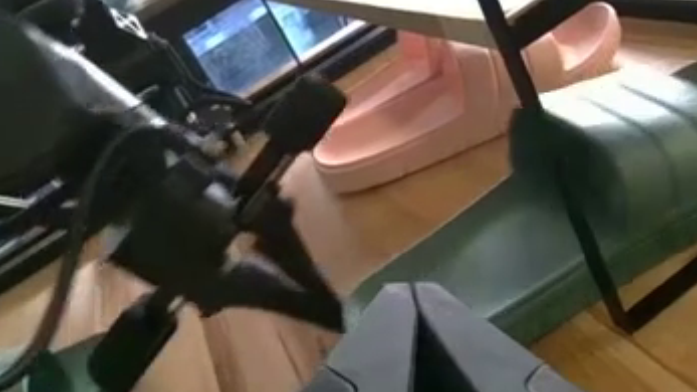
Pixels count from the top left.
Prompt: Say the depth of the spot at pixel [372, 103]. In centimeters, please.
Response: 54.5 centimeters

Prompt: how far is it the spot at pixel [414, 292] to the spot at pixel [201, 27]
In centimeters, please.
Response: 101.4 centimeters

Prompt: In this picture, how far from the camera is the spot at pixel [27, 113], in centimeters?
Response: 25.9 centimeters

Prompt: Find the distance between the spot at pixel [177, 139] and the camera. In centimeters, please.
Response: 31.0 centimeters

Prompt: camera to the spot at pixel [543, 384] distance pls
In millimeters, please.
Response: 69 millimeters

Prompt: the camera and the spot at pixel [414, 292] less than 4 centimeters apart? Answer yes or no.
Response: no

